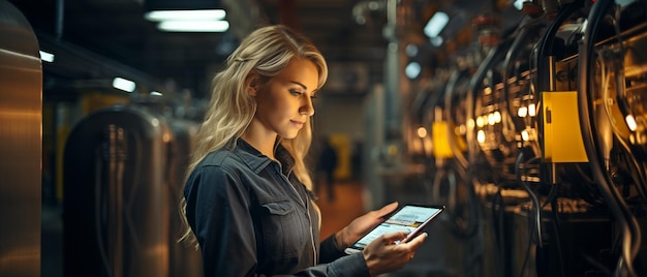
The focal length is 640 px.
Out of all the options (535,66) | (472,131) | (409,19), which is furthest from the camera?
(409,19)

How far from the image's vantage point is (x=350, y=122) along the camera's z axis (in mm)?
20594

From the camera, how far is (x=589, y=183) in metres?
2.03

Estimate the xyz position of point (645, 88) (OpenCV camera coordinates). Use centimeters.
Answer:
(89, -14, 178)

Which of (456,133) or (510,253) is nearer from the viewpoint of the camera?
(510,253)

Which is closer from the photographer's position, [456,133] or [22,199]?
[22,199]

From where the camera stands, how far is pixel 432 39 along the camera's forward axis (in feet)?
19.6

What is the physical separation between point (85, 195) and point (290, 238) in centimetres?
195

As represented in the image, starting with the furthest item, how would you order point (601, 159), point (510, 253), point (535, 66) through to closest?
point (510, 253) > point (535, 66) > point (601, 159)

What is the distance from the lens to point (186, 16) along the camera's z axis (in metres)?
4.02

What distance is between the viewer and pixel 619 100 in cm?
184

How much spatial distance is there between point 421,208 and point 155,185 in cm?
209

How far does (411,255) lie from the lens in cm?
169

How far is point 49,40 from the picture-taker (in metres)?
3.05

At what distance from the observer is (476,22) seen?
3.17 m

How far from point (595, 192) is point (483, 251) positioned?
3.46 ft

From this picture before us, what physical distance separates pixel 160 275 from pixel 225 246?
7.31 ft

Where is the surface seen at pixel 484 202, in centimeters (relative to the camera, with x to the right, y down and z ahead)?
(78, 31, 313)

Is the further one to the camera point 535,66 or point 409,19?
point 409,19

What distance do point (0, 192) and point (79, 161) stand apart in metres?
1.57

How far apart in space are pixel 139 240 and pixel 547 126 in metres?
2.34

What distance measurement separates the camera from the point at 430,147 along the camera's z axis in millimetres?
5438

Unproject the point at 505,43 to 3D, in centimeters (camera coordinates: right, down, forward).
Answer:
(75, -39, 265)
